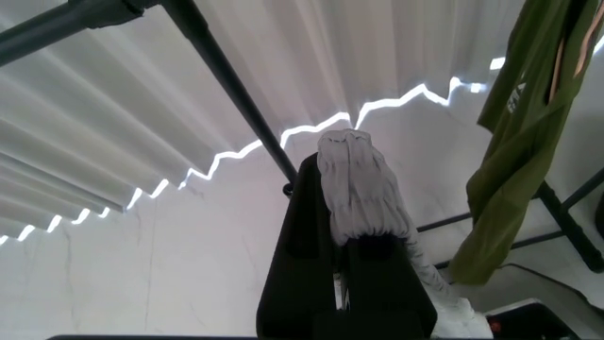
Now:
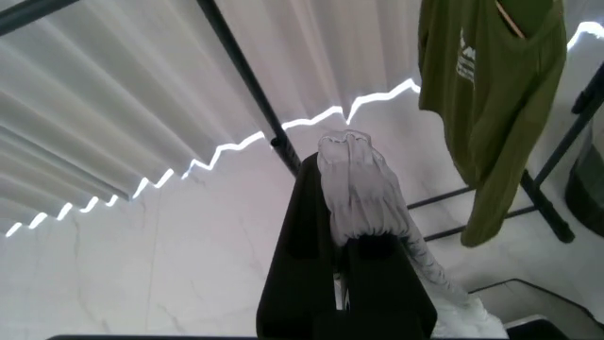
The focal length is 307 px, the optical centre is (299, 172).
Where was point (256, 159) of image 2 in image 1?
[256, 169]
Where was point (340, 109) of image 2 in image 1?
[346, 115]
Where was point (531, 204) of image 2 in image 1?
[558, 229]
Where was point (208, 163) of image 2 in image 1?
[206, 173]
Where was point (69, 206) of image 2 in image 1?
[58, 218]
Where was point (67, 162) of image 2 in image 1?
[53, 177]
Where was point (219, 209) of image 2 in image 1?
[218, 223]
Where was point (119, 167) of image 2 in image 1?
[110, 179]
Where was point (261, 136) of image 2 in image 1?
[262, 145]
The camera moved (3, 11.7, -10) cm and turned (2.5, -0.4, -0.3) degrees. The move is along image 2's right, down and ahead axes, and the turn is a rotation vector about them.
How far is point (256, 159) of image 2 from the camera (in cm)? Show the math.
In image 1: (256, 169)
Lens distortion: small
Without the rotation = (256, 169) rotated by (-2.5, 0.4, 0.3) degrees = (258, 182)
Shift in y = 182 - 159 = 23 px
Pixels from centre = 182 - 172 = 10 px
Depth = (focal length * move down - pixels from centre * move ahead) / shift = (307 * 11.7 - 10 * (-10)) / 23 = (3591.9 - (-100)) / 23 = 3691.9 / 23 = 160.5 cm
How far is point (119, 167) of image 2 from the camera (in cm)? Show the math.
In image 1: (110, 179)
Lens distortion: small
Without the rotation = (110, 179) rotated by (-2.5, 0.4, 0.3) degrees = (113, 191)
Shift in y = 191 - 167 = 24 px
Pixels from centre = 191 - 172 = 19 px
Depth = (focal length * move down - pixels from centre * move ahead) / shift = (307 * 11.7 - 19 * (-10)) / 24 = (3591.9 - (-190)) / 24 = 3781.9 / 24 = 157.6 cm
